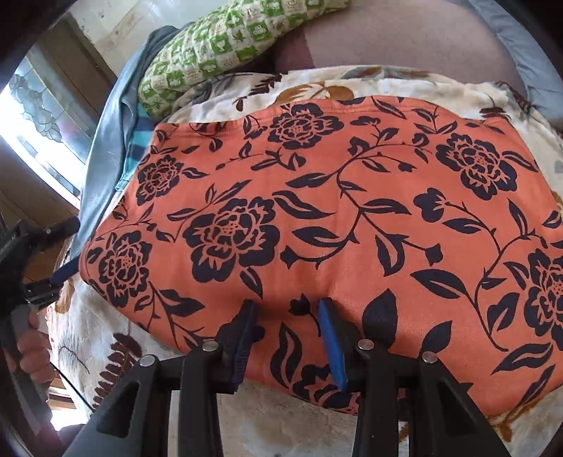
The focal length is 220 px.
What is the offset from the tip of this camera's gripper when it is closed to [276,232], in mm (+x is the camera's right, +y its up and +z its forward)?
(-7, 47, 12)

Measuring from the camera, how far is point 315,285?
0.396 feet

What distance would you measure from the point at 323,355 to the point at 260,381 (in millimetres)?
41

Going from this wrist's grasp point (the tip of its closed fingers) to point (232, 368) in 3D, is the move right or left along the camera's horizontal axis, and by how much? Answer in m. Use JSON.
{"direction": "left", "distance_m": 0.021}

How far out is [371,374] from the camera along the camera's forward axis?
0.201 feet

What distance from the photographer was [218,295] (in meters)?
0.127

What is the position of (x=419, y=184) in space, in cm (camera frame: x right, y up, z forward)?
(9.6, 4.6, 13.0)

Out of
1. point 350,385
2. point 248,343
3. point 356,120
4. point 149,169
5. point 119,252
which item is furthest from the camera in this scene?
point 149,169

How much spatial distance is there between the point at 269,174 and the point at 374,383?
0.528 ft

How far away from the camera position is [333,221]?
137 millimetres

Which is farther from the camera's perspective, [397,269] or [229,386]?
[397,269]

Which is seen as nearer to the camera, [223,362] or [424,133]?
[223,362]

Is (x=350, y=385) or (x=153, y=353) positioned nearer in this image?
(x=350, y=385)

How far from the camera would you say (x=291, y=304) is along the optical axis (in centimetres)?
11.9

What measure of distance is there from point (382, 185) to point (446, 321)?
9.9 centimetres

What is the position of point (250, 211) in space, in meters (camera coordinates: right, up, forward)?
(-0.026, 0.026, 0.156)

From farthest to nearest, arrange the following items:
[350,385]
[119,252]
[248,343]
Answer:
1. [119,252]
2. [248,343]
3. [350,385]

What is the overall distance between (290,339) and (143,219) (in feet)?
0.582

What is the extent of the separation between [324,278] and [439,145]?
0.157 m

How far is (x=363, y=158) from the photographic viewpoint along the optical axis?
0.501 feet

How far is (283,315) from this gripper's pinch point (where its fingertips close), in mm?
10

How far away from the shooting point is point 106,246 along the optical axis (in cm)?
16.0

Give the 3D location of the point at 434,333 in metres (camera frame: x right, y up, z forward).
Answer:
(0.079, -0.046, 0.088)

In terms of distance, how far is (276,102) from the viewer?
0.280m

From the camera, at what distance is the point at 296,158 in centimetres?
17.1

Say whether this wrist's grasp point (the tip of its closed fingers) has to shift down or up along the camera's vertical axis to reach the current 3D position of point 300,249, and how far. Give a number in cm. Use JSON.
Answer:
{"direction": "up", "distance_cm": 3.5}

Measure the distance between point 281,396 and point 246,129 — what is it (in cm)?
26.5
